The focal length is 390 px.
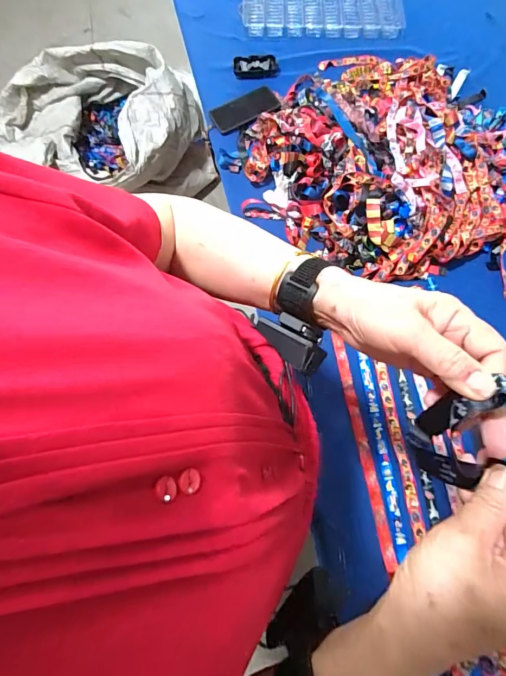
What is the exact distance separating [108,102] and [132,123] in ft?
1.416

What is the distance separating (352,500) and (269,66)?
3.257 feet

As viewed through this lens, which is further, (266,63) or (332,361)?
(266,63)

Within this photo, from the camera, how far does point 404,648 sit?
254 mm

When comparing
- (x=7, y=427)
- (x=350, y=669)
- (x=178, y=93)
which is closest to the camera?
(x=7, y=427)

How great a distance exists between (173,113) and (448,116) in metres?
0.925

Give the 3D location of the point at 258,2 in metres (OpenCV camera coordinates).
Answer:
(0.019, -0.958, 0.962)

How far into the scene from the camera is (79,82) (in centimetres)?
143.2

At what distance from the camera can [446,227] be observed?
0.716m

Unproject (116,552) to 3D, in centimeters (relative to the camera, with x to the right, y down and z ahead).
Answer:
(-5.7, 8.9, 19.3)

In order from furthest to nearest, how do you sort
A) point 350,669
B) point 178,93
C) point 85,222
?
point 178,93
point 350,669
point 85,222

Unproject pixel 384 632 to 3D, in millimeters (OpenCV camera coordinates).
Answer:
(84, 175, 264)

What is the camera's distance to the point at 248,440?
26.4cm

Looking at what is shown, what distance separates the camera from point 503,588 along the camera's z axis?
9.50 inches

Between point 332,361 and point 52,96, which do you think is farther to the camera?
point 52,96

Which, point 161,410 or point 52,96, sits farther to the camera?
point 52,96

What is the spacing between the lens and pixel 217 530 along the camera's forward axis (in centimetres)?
22.8

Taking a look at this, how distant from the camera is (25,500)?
174 millimetres

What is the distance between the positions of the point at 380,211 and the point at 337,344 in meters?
0.276

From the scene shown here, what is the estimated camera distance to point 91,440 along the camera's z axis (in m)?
0.193

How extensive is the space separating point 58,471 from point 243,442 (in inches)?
4.24

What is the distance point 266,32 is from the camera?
0.915 m

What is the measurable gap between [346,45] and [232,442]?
1104 mm
